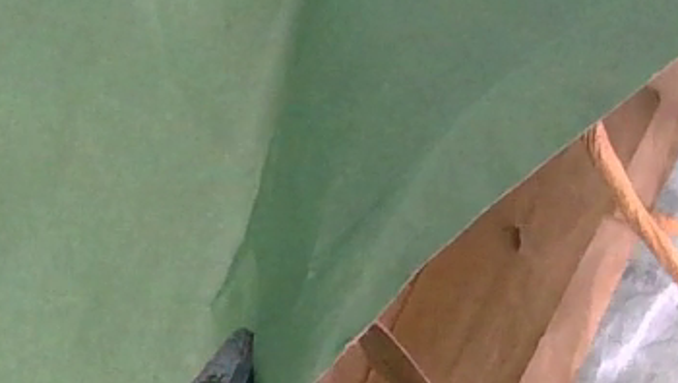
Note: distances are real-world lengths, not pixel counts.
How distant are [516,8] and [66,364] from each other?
4.88 inches

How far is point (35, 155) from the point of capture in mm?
200

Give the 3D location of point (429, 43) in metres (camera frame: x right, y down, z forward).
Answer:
(0.015, -0.025, 0.145)

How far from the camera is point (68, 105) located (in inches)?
7.95

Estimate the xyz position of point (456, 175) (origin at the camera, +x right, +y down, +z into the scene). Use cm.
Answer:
(1.7, -0.2, 12.3)

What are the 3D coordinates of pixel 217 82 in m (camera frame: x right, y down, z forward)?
(-0.028, -0.025, 0.196)

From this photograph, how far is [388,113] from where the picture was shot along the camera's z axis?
139 mm

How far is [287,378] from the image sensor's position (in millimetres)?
116

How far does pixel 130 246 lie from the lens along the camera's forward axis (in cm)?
19.2

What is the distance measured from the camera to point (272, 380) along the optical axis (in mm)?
117

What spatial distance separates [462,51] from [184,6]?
0.087 metres

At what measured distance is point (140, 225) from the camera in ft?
0.631

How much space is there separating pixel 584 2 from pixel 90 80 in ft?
0.391

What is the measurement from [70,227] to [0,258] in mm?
19

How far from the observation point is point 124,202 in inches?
7.66

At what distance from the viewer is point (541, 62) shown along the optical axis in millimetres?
131
